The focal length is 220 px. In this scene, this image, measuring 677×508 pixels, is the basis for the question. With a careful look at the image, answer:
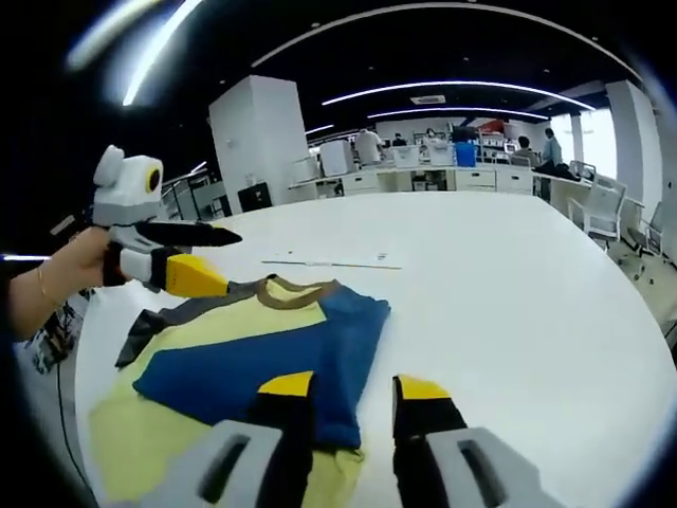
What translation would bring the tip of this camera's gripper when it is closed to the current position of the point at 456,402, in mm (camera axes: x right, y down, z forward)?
(69, 44, 7)

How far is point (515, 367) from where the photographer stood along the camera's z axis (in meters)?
0.141

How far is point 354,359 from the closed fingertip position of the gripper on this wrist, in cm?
6.6

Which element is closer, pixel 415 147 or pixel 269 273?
pixel 269 273

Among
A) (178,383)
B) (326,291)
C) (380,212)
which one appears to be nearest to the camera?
(178,383)

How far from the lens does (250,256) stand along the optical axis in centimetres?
50.8

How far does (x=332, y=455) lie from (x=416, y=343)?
12.7cm

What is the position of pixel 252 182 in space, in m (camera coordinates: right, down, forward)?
(-1.260, -1.152, 2.516)

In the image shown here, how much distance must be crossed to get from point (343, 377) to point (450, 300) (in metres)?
0.151

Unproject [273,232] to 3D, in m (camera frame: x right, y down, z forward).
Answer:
(-0.237, -0.122, 0.655)

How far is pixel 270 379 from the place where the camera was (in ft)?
0.594

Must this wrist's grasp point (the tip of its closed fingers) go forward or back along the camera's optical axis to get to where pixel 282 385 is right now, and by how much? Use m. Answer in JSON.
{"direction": "back", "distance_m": 0.042}

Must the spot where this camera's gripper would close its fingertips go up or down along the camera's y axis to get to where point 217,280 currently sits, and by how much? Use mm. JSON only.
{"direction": "up", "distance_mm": 49}

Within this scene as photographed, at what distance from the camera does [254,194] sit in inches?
96.43

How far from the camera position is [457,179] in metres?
1.771

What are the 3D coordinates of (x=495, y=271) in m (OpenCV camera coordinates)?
(0.207, -0.001, 0.270)

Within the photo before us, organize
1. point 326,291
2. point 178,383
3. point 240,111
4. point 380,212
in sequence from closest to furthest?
point 178,383 → point 326,291 → point 380,212 → point 240,111

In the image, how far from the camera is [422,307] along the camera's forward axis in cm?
24.2

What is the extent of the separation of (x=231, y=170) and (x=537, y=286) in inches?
133.83

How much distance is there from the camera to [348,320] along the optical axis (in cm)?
24.0

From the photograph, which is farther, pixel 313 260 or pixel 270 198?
pixel 270 198

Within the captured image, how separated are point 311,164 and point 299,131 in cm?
105.0

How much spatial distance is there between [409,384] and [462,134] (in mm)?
6032

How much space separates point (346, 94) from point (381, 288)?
17.268ft

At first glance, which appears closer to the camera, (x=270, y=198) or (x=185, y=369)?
(x=185, y=369)

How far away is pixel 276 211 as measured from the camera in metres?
1.014

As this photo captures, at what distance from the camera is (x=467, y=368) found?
0.158 meters
